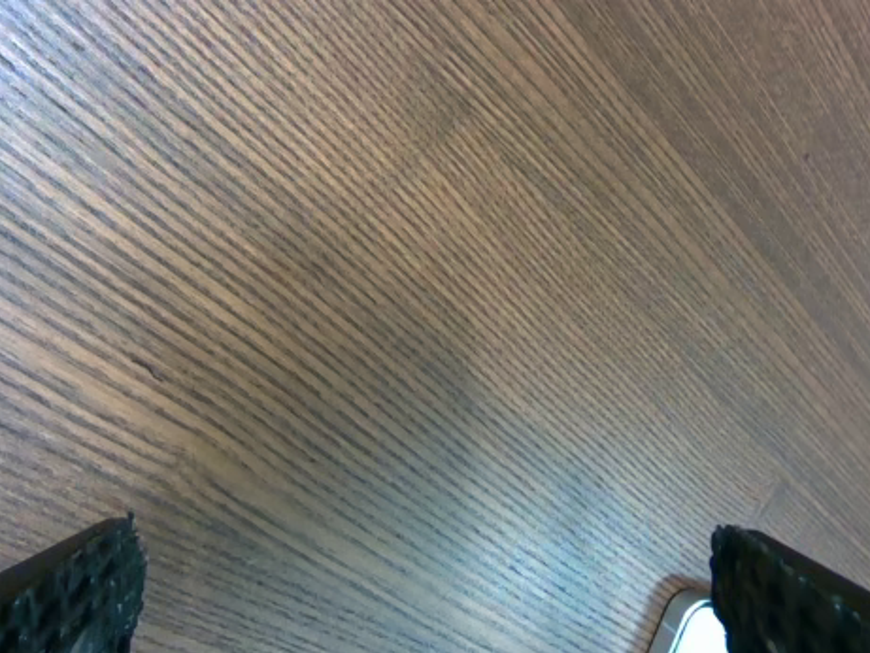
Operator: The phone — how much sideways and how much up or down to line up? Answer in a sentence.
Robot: The offset is 82 millimetres to the right and 98 millimetres down.
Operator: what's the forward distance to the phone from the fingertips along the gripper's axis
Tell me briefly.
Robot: Roughly 58 millimetres ahead of the tips.
